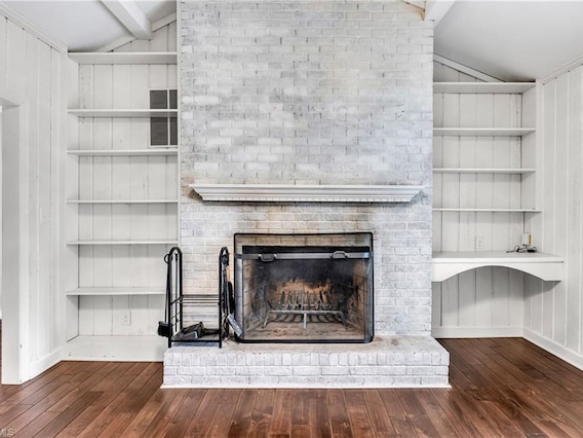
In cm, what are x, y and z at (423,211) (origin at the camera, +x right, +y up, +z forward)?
(101, 6, 314)

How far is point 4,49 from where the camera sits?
2.72 m

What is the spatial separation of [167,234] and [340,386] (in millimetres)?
1903

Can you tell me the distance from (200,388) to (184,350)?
28 centimetres

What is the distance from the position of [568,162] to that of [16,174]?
411cm

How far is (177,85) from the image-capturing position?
11.3ft

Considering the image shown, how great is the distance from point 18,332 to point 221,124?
6.68 feet

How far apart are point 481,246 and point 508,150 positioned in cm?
93

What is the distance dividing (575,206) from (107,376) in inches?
147

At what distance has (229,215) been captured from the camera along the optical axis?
313 cm

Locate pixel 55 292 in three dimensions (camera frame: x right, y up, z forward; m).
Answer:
(-1.84, -0.57, 3.26)

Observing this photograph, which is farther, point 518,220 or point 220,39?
point 518,220

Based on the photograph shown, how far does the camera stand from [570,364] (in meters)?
3.12

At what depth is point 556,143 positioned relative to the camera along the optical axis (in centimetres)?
337

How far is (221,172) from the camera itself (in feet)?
10.2

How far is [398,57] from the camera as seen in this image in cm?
311

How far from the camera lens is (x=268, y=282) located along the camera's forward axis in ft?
10.3

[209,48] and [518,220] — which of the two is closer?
[209,48]

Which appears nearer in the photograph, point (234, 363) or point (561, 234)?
point (234, 363)

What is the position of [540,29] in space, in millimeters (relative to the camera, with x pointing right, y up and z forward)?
(1770, 1346, 2897)

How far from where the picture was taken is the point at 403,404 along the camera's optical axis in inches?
98.5
